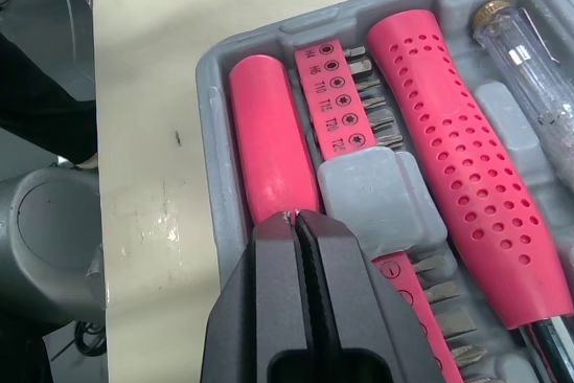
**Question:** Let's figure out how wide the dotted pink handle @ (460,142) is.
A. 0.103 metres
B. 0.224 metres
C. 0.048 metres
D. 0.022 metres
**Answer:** D

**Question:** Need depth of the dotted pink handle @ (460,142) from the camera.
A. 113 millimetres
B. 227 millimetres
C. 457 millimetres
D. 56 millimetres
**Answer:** A

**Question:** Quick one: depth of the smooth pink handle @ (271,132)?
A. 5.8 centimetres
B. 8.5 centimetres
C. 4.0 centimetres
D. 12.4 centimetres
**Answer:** D

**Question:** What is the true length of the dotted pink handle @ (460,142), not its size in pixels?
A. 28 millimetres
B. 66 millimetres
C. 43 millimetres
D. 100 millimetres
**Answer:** D

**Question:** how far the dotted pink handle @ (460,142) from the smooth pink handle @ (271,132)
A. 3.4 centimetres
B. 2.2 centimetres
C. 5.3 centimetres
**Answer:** C

